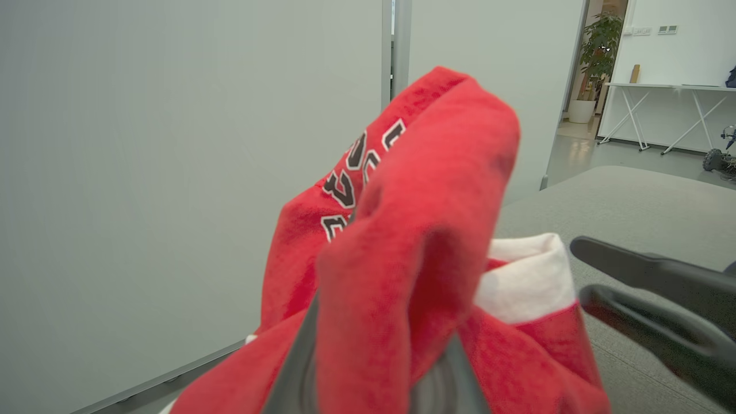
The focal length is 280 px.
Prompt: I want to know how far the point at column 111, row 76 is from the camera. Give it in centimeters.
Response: 38.2 centimeters

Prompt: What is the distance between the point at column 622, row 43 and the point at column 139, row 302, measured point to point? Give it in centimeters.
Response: 448.9 centimeters

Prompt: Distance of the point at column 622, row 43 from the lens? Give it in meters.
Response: 2.967 meters

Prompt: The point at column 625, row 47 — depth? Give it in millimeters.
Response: 2961 millimeters

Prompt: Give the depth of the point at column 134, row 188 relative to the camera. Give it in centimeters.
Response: 44.7 centimeters

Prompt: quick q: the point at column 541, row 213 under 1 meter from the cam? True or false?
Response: True

